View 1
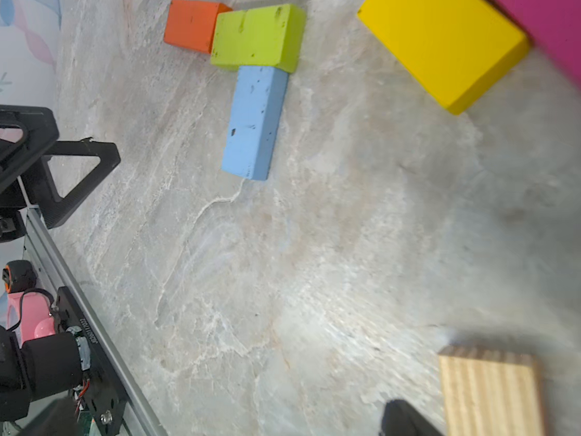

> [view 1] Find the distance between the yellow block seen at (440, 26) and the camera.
about 5.8in
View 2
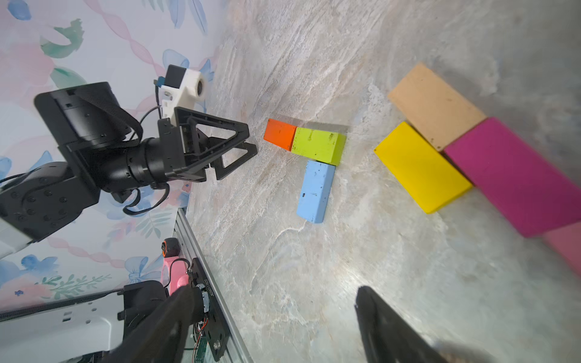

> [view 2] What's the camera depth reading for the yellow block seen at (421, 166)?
about 5.8in
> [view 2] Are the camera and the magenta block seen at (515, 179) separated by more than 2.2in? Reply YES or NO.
YES
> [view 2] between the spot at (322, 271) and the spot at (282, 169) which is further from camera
the spot at (282, 169)
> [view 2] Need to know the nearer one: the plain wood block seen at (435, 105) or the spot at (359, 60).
the plain wood block seen at (435, 105)
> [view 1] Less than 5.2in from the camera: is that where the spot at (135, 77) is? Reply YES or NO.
NO
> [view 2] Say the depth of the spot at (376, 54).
about 7.6in
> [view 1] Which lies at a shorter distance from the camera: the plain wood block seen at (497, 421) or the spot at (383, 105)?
the plain wood block seen at (497, 421)
